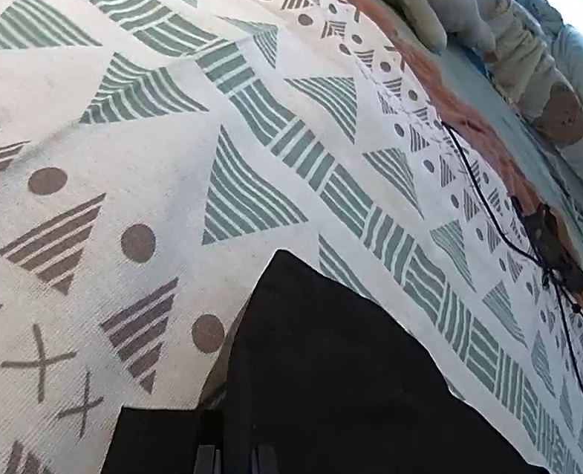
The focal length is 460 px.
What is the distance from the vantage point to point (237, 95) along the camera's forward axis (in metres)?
0.273

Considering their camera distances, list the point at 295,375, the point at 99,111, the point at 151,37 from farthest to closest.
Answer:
the point at 151,37 > the point at 99,111 > the point at 295,375

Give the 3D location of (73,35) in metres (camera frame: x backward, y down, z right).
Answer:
(-0.219, -0.120, -0.115)

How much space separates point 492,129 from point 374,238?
2.023 feet

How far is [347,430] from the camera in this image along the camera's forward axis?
0.163m

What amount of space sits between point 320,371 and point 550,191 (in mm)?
992

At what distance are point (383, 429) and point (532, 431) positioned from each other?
0.246 meters

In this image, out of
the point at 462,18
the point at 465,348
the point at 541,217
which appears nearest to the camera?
the point at 465,348

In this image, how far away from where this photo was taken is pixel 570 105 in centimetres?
123.2

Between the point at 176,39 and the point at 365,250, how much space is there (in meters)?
0.180

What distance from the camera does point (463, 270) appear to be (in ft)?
1.208

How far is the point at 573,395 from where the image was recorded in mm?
461

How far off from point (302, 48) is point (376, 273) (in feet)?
0.678

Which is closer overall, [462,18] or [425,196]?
[425,196]

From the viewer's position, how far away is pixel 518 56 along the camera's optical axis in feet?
3.920

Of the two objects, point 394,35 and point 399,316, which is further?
point 394,35

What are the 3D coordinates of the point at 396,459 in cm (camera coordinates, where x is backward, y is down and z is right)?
(-17.0, 8.9, 4.6)

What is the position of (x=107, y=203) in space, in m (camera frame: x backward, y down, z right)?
(-0.164, -0.015, -0.069)

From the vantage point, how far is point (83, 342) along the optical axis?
4.94 inches

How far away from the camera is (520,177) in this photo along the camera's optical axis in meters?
0.719

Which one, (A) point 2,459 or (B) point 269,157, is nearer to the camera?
(A) point 2,459

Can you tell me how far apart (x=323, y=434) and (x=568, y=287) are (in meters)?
0.585

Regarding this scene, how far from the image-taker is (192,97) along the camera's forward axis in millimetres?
240
